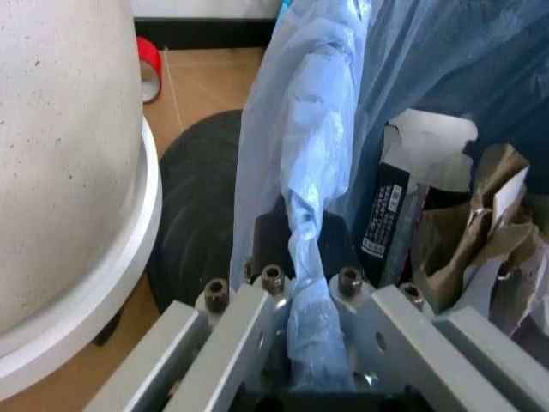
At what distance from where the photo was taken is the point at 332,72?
0.373 feet

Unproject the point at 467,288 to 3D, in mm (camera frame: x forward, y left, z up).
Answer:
(166, -118, -36)

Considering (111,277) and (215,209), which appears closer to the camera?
(111,277)

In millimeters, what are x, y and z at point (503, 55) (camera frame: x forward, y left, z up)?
(160, -136, 69)

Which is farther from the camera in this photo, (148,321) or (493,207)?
(148,321)

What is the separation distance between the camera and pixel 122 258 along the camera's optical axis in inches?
13.01

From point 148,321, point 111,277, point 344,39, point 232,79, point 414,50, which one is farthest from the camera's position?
point 232,79

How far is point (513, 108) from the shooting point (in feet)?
0.561

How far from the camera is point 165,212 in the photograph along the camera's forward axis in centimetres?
44.1

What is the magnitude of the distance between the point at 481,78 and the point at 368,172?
79mm

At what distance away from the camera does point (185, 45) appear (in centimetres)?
68.0

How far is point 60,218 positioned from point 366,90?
24.1 centimetres

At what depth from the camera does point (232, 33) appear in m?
0.717

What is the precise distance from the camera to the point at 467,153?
7.37 inches

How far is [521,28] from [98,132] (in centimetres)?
29.2

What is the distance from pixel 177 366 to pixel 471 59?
7.83 inches

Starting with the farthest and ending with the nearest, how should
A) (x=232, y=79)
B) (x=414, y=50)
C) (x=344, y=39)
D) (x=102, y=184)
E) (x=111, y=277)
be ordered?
(x=232, y=79) → (x=111, y=277) → (x=102, y=184) → (x=414, y=50) → (x=344, y=39)

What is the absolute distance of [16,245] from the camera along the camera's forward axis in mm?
193

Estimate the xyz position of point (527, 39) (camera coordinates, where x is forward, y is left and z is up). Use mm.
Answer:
(154, -144, 73)

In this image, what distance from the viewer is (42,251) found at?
21.4 cm

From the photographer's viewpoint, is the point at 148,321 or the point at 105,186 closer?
the point at 105,186

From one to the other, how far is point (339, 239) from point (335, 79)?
0.164 ft

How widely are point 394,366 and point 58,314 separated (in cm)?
33.8
